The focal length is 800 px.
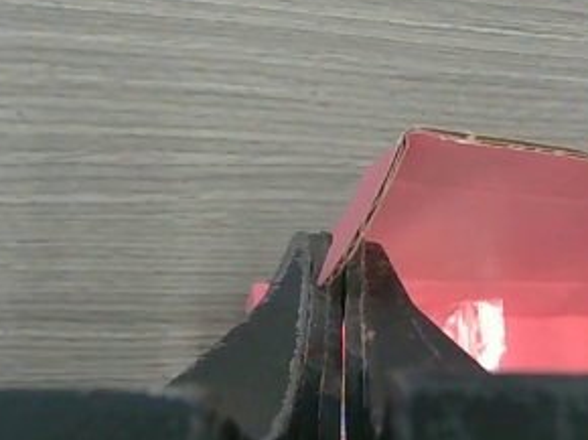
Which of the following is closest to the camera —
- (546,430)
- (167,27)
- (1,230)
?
(546,430)

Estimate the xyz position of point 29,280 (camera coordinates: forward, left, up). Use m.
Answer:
(0.213, 0.068, -0.015)

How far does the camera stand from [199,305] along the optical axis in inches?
8.66

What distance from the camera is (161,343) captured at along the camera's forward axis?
0.215 meters

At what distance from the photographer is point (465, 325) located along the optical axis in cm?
22.1

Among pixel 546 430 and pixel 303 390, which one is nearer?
pixel 546 430

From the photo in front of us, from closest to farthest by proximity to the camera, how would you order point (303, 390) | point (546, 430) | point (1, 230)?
point (546, 430), point (303, 390), point (1, 230)

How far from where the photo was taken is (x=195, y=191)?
230 millimetres

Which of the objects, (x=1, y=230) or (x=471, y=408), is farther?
(x=1, y=230)

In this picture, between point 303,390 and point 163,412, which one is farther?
point 303,390

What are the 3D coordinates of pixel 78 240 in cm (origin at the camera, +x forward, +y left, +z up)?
(21.9, 5.7, -0.5)

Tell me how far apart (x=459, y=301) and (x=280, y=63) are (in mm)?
92

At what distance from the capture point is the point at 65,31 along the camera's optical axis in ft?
0.779

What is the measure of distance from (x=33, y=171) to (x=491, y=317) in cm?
13.3

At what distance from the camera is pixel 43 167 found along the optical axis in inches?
8.79

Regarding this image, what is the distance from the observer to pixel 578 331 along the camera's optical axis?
0.229 meters

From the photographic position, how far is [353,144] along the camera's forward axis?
9.66 inches

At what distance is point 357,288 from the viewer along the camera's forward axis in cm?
11.8

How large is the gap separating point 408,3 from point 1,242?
15.0 centimetres

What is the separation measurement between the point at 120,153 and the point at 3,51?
4.5 cm

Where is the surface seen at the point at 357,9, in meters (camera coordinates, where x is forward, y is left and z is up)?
(0.262, -0.021, 0.071)

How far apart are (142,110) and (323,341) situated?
149mm

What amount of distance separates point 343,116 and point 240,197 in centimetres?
4.3
